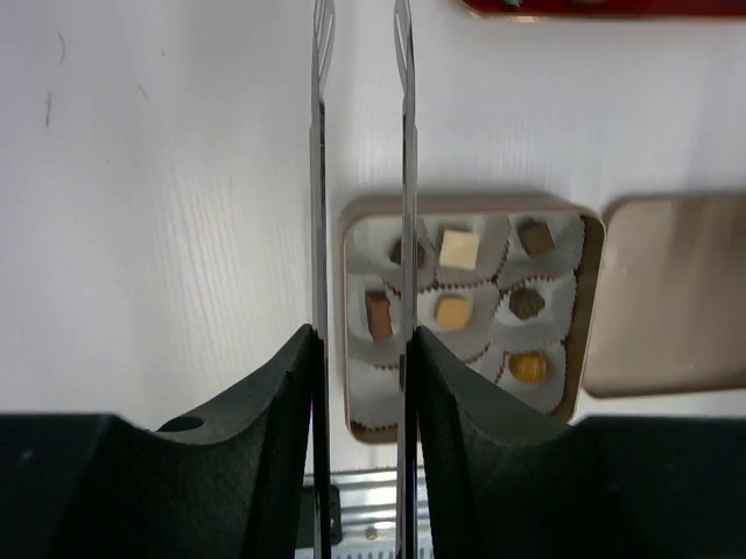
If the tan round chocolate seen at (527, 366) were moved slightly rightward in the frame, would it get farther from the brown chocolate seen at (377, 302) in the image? Yes
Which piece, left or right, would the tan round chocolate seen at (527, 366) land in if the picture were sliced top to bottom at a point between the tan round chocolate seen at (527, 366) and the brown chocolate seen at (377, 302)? Right
